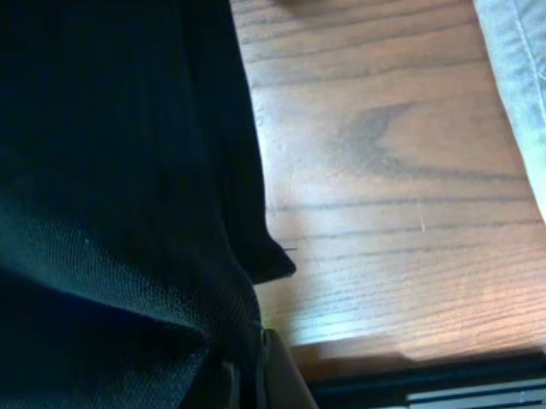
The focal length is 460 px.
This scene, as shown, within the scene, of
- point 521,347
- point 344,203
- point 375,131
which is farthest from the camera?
point 521,347

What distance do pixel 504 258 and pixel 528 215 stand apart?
32mm

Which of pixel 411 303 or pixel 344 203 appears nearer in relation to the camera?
pixel 344 203

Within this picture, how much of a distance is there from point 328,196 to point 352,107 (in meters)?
0.050

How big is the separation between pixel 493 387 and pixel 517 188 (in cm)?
15.3

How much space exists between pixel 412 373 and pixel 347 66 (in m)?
0.232

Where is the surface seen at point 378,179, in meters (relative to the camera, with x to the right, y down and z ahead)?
(0.053, -0.013, 0.235)

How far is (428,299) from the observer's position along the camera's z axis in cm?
29.2

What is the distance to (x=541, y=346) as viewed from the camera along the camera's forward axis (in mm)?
327

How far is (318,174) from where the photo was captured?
0.758 feet

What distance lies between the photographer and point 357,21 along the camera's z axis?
189mm

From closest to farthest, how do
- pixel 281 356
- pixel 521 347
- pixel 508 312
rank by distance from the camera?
pixel 281 356
pixel 508 312
pixel 521 347

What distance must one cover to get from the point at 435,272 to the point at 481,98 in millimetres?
110

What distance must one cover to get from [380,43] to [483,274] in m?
0.161

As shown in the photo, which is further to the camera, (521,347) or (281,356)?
(521,347)

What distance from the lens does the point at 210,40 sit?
166mm

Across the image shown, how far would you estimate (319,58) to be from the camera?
0.644ft

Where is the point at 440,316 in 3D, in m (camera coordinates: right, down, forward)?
(0.108, 0.072, 0.302)

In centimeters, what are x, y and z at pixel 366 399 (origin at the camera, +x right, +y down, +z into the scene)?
(6.3, 13.3, 31.6)

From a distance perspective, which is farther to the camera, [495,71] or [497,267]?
[497,267]

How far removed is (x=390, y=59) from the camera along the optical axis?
7.84 inches

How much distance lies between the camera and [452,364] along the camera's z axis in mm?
333

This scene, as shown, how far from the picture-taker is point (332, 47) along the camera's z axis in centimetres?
19.4
